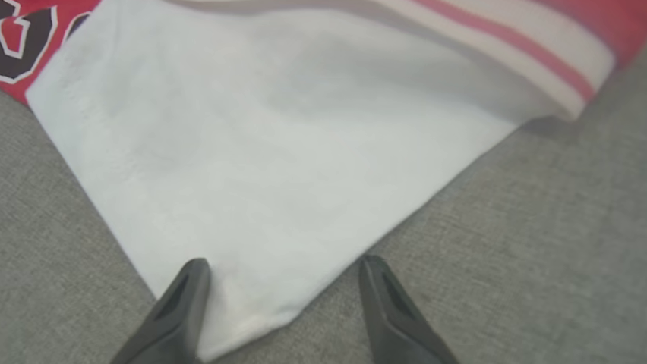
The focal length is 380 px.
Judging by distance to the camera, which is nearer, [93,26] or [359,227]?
[359,227]

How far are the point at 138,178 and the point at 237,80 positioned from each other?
1.71 inches

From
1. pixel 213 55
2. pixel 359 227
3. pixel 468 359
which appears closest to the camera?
pixel 468 359

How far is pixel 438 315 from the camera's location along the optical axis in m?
0.08

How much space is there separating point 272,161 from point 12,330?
3.66 inches

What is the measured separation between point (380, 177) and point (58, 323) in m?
0.10

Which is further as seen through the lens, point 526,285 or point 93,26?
point 93,26

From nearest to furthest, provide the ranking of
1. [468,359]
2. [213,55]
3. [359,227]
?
[468,359] → [359,227] → [213,55]

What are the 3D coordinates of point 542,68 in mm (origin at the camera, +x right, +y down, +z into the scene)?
(51, -26, 98)

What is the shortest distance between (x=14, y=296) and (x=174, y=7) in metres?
0.10

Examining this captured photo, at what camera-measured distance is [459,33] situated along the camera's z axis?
10.3 centimetres

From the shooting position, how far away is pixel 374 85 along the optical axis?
11.2 centimetres

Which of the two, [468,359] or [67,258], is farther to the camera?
[67,258]

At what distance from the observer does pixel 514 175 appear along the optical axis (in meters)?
0.10

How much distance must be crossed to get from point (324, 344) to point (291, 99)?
7.0 cm

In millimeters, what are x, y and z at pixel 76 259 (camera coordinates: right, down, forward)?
(-77, 24, 106)

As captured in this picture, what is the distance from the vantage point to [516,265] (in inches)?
3.44

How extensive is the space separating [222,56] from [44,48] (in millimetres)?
81

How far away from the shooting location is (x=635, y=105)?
110mm

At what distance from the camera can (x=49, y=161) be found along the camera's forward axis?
13.1 centimetres

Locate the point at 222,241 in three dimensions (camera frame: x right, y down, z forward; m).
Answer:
(-0.028, 0.016, 0.101)

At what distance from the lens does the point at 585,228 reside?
0.09 meters

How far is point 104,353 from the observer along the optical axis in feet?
0.29
